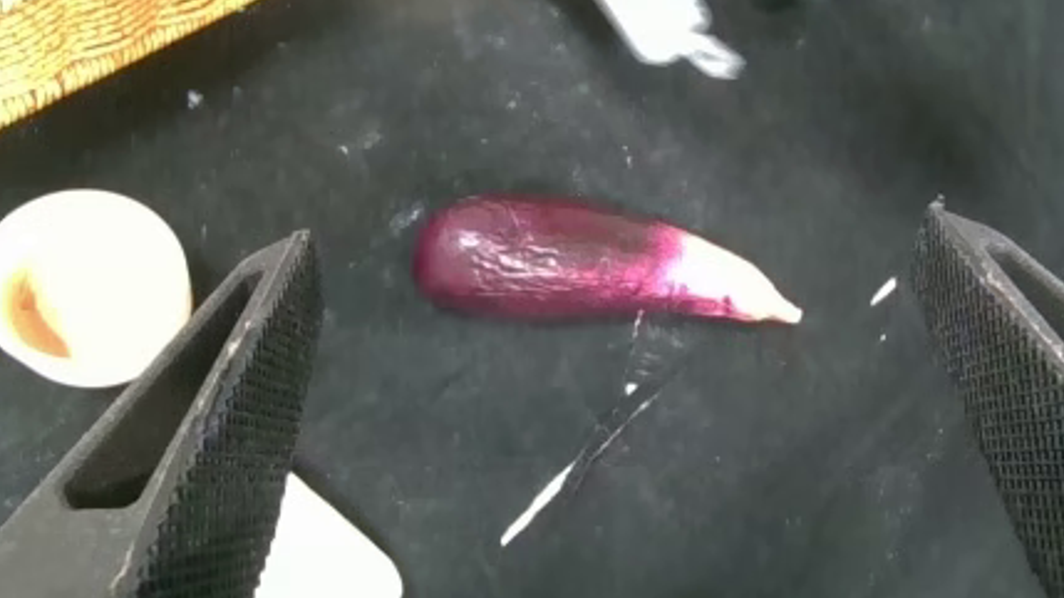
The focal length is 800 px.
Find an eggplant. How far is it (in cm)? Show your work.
Position in the image: (594, 259)
Opposite edges: (606, 315), (611, 211)
Size in pixels = √((611 − 606)² + (315 − 211)²) = 104 px
True size ≈ 4.0 cm
Depth = focal length × true size / size in pixels = 800 × 4.0 / 104 = 30.8 cm
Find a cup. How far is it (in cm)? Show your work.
Position in the image: (68, 284)
Opposite edges: (25, 366), (85, 190)
Size in pixels = √((85 − 25)² + (366 − 190)²) = 186 px
True size ≈ 5.4 cm
Depth = focal length × true size / size in pixels = 800 × 5.4 / 186 = 23.2 cm
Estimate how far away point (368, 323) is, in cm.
29.5
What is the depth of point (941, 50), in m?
0.46
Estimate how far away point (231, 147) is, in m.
0.29
